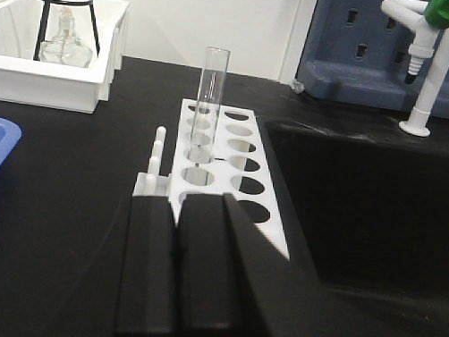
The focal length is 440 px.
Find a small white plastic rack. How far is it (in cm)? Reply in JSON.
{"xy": [239, 171], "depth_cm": 31.2}
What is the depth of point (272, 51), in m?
0.82
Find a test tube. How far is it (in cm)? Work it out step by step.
Location: (210, 88)
Endpoints: (198, 163), (217, 47)
Size in pixels = √((217 − 198)² + (163 − 47)²) = 118 px
Real size ≈ 8.6 cm
Depth = focal length × real size ÷ size in pixels = 440 × 8.6 ÷ 118 = 32.1 cm
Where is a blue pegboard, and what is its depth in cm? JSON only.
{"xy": [353, 57], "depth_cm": 78.7}
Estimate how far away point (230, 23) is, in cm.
79.8
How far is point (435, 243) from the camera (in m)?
0.70
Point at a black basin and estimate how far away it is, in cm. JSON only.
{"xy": [377, 200], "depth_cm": 66.8}
